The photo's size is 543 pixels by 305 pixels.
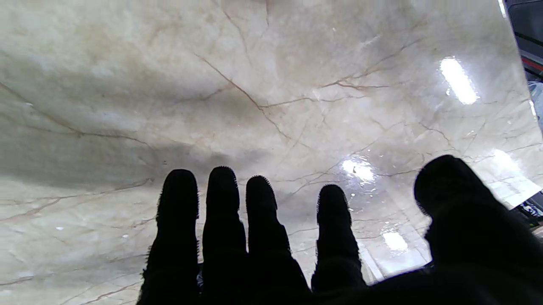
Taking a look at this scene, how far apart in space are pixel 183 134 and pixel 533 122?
0.486 meters

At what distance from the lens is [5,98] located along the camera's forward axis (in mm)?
120

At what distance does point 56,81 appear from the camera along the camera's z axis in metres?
0.123

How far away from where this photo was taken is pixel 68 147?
14.8 cm

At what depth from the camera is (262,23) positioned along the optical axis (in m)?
0.138

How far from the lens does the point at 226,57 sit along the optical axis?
0.144 metres

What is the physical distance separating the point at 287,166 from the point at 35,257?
9.44 inches

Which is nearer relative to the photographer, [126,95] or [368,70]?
[126,95]

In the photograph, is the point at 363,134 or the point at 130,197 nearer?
the point at 130,197

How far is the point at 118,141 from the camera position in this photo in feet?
0.513

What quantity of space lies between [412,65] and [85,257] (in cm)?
34.7

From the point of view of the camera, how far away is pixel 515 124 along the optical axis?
12.70 inches

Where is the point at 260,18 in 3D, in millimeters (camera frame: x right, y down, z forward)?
(-6, -79, 136)

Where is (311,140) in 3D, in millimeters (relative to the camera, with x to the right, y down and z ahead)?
(37, -12, 215)

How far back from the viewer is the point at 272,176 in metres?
0.231

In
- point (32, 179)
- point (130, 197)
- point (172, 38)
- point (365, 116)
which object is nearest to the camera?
point (172, 38)

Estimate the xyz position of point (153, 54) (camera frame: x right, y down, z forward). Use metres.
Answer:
(-0.067, -0.056, 0.130)

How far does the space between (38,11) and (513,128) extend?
513 mm

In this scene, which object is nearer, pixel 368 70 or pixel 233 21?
pixel 233 21

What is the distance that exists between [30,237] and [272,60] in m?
0.237

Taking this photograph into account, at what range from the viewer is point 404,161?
0.291 metres

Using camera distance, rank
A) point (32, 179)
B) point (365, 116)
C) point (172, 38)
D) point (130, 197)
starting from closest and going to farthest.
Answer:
point (172, 38) → point (32, 179) → point (130, 197) → point (365, 116)

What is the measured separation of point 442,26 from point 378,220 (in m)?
0.307
